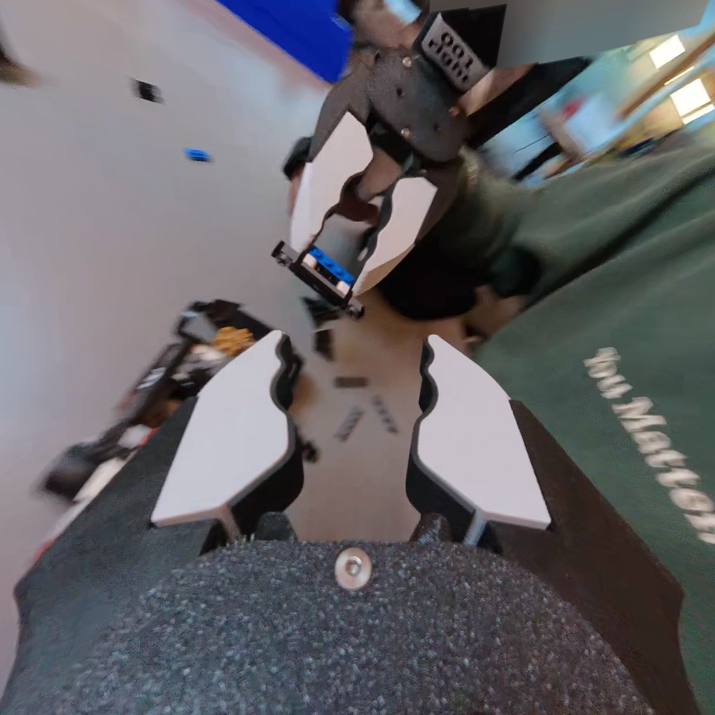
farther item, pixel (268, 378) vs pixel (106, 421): pixel (106, 421)
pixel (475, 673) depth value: 1.5 inches
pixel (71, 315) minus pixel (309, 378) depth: -2.6 inches
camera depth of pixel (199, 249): 9.1 inches
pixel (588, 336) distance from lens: 10.0 inches
